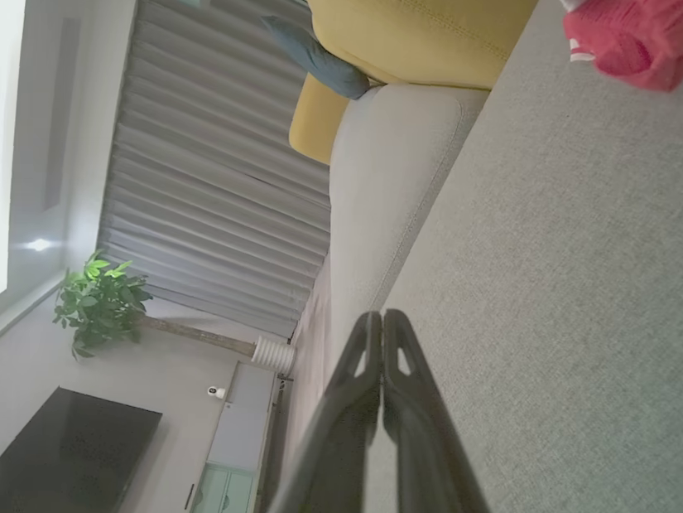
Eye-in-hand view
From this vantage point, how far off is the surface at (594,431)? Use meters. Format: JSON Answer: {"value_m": 0.153}
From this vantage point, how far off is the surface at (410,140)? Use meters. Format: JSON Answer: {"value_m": 0.753}
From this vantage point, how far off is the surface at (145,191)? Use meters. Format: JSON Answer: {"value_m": 3.973}
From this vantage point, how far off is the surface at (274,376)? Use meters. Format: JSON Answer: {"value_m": 3.404}
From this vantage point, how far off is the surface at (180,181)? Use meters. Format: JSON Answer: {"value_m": 3.939}
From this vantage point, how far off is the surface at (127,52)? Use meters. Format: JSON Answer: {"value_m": 3.529}
